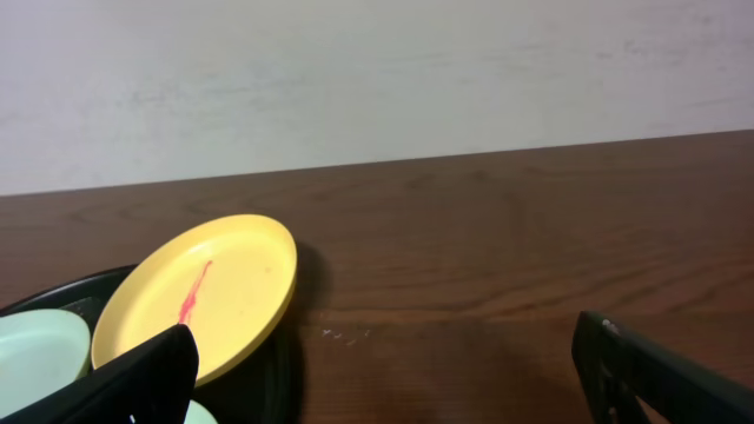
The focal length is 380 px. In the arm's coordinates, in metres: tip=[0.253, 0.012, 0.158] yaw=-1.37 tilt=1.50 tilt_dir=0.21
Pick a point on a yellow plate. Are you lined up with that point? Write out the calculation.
Yellow plate: at (210, 283)
Where the gripper would land if it went straight down: below the picture
Offset right in the picture: about -0.174 m
Offset up in the picture: about 0.215 m
Picture right, in the arm's axes = (cos(yaw), sin(yaw)) = (cos(-1.37), sin(-1.37)) = (0.199, -0.980)
Picture up, in the arm's axes = (-sin(yaw), cos(yaw)) = (0.980, 0.199)
Move = offset right * picture right + offset up * picture up = -0.174 * (0.199, -0.980) + 0.215 * (0.980, 0.199) = (0.176, 0.213) m
New position = tip + move = (0.253, 0.012) + (0.176, 0.213) = (0.429, 0.225) m
Distance to move = sqrt(0.176^2 + 0.213^2) = 0.276 m
Lined up (within 0.02 m)? 0.276 >= 0.02, so no
